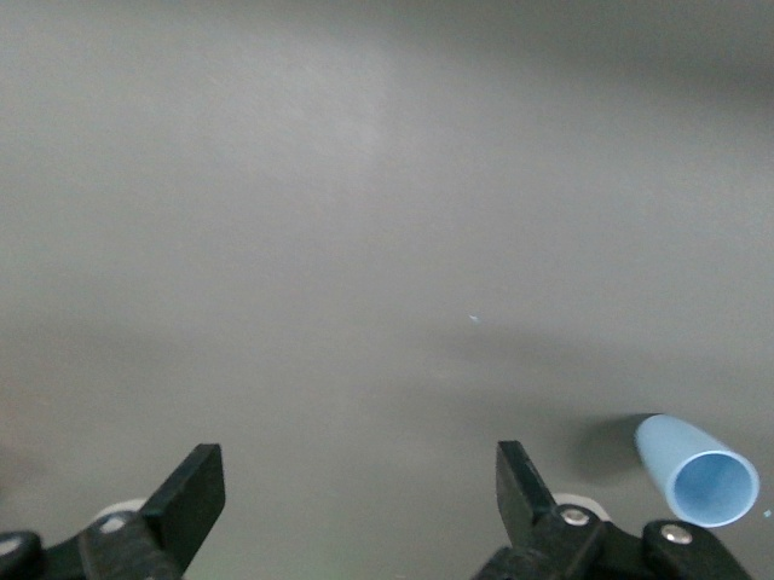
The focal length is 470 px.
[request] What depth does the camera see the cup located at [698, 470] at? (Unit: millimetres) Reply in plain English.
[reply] Relative to the camera, the cup located at [698, 470] sits at a depth of 501 millimetres.
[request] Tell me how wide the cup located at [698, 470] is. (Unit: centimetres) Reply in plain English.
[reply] The cup located at [698, 470] is approximately 8.0 centimetres in width.
